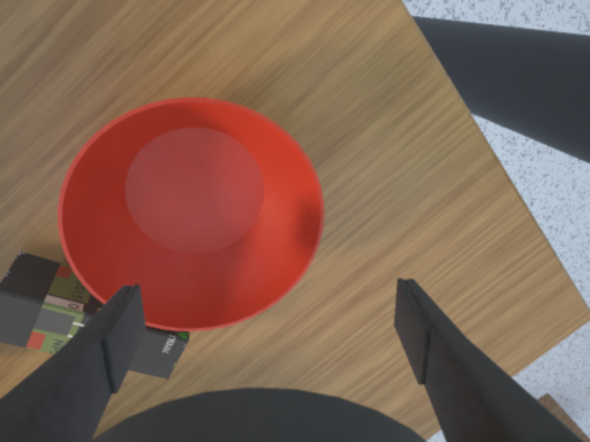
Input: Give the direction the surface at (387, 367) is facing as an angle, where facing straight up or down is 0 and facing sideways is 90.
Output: 0 degrees
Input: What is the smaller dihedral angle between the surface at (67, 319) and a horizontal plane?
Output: 0 degrees
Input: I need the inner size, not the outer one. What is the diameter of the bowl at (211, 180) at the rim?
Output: 79 mm
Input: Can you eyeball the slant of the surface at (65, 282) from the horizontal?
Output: 90 degrees
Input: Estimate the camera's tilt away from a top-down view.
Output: 29 degrees
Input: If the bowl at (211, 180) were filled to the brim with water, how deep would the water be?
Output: 28 mm
